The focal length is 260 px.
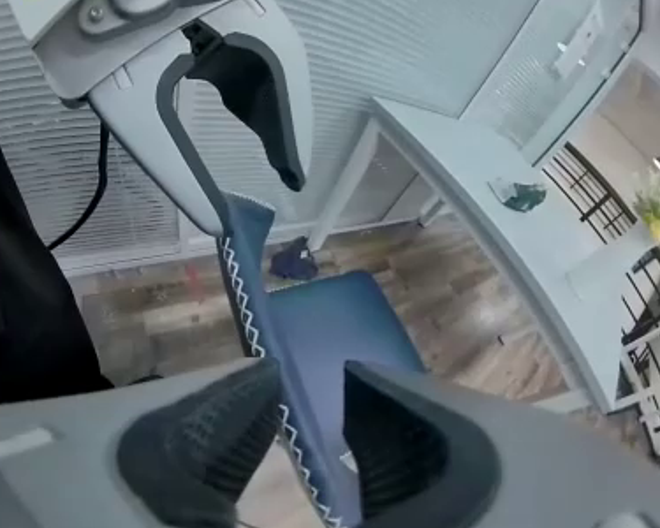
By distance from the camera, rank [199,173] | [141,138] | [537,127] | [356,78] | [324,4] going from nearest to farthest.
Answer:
[141,138]
[199,173]
[324,4]
[356,78]
[537,127]

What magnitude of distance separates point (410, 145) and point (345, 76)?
0.898ft

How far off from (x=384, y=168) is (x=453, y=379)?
3.468 ft

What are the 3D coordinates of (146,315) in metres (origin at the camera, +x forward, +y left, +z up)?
(0.842, 0.657, -0.204)

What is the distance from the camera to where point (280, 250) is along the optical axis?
1235 millimetres

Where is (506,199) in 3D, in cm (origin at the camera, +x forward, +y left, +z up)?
(62.1, -46.7, 15.8)

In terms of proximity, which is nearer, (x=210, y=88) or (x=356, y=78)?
(x=210, y=88)

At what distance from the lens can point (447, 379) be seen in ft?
3.938

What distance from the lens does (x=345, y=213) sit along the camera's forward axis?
52.19 inches

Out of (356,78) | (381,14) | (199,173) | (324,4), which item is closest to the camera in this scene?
(199,173)

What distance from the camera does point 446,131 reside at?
811 mm

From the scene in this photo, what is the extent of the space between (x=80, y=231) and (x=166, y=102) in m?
0.930

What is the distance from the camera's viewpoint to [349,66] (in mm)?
618

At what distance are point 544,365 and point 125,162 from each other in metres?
2.416

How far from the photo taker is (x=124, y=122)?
0.080 m

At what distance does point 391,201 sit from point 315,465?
1443mm

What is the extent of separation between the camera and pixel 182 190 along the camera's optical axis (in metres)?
0.102

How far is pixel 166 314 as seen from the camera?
87.7 cm

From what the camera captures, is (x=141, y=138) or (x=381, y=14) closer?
(x=141, y=138)

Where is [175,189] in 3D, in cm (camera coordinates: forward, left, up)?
(10.0, 6.7, 3.1)

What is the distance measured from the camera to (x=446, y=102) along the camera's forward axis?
36.04 inches

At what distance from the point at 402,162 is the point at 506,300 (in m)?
1.304

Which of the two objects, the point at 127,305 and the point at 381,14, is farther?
the point at 127,305
